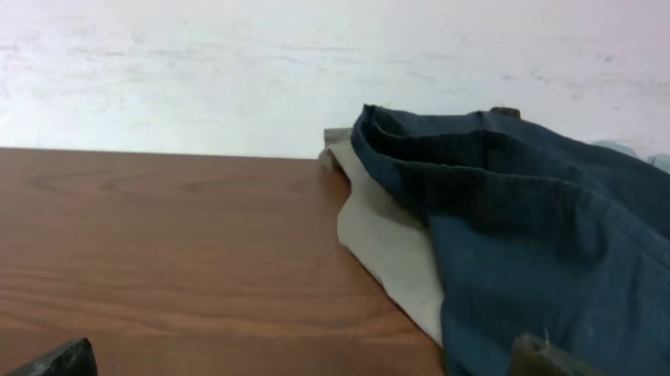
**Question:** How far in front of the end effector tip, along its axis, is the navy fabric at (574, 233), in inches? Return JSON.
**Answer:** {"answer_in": 5.5}

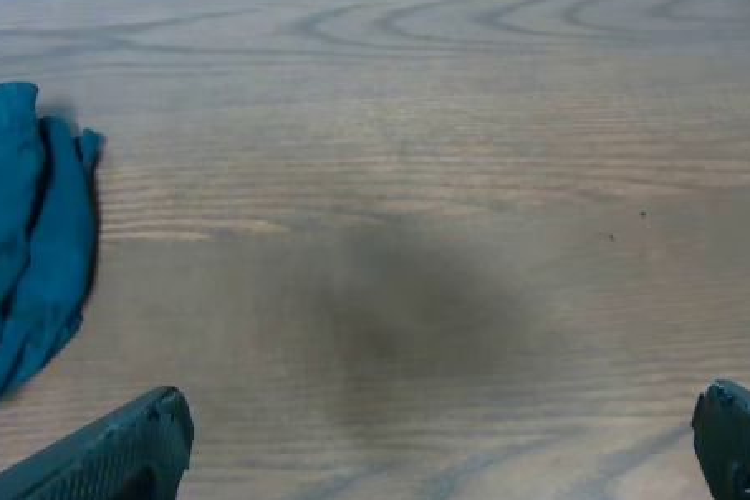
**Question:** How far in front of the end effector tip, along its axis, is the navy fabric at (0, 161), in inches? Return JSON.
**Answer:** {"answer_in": 11.8}

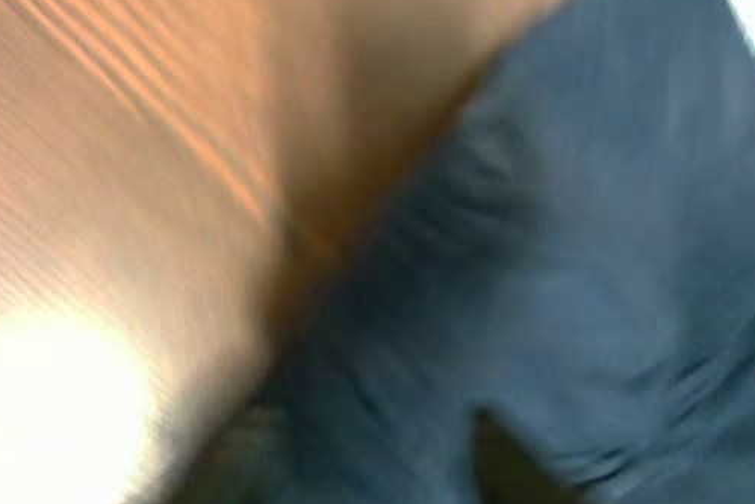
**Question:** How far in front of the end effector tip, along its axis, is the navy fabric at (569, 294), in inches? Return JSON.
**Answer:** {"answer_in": 7.2}

